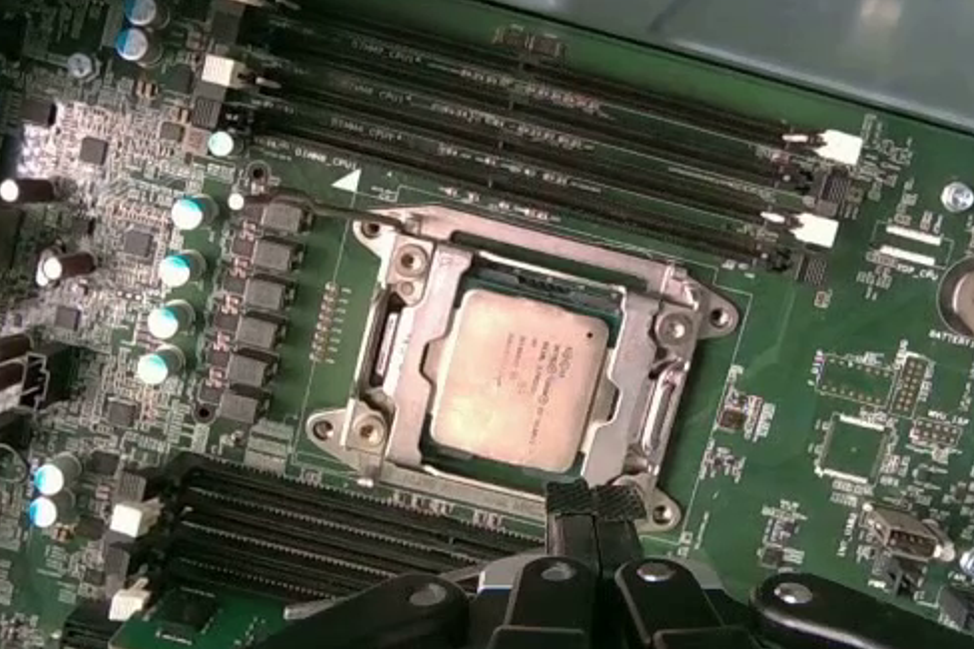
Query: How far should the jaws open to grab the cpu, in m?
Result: 0.041
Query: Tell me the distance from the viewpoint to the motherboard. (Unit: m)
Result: 0.211
